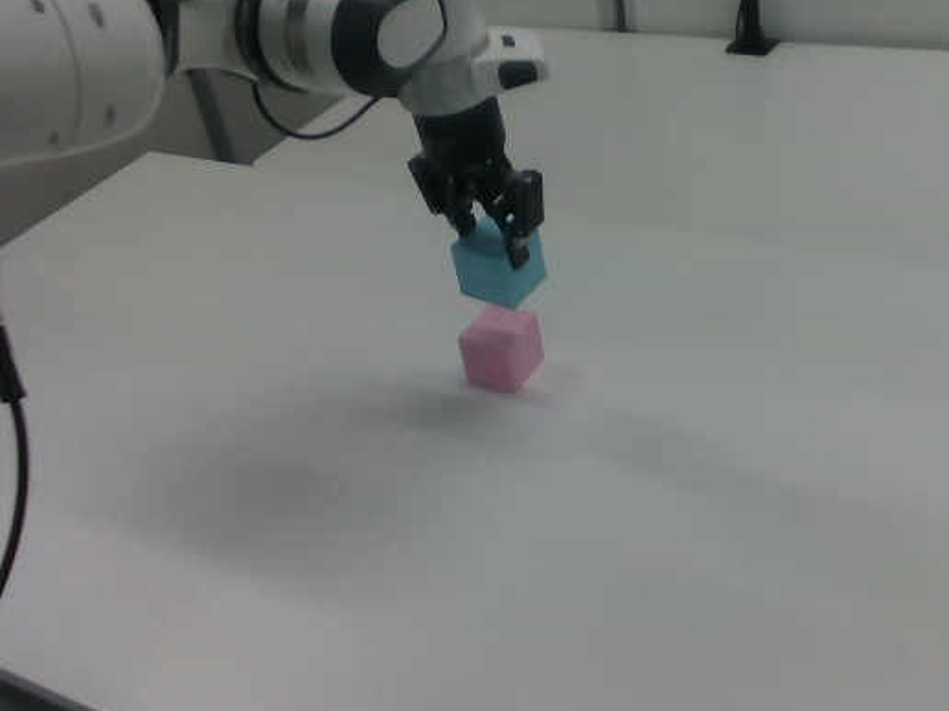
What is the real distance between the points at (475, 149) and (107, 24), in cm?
37.9
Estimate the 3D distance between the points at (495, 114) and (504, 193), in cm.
8.6
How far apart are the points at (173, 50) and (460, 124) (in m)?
0.24
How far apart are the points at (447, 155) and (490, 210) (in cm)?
7.1
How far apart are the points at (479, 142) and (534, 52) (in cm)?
9.1
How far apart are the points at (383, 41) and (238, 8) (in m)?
0.12
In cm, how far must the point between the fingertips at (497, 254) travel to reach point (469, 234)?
3.3
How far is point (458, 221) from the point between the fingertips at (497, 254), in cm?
4.9
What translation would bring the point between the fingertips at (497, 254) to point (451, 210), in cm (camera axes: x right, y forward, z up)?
-4.1, -2.3, 4.1
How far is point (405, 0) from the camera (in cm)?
81.7
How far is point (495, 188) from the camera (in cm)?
99.3
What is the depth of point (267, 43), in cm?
83.1
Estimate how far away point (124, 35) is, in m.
0.63
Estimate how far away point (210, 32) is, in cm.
83.3
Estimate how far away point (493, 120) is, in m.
0.97
